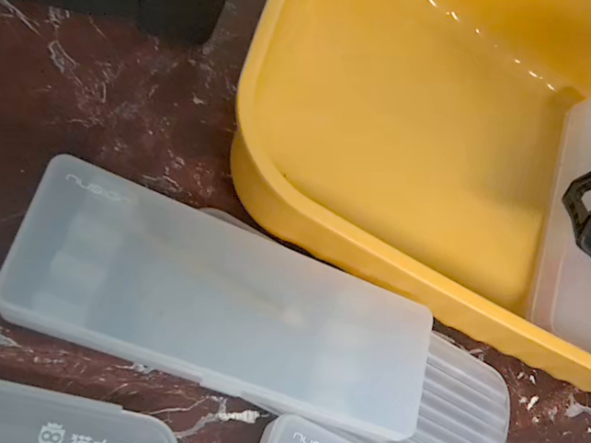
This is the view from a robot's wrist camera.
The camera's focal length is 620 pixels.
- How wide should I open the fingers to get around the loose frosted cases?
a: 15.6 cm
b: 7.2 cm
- b
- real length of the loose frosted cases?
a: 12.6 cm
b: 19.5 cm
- b
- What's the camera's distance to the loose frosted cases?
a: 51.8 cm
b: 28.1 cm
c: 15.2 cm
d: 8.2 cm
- b
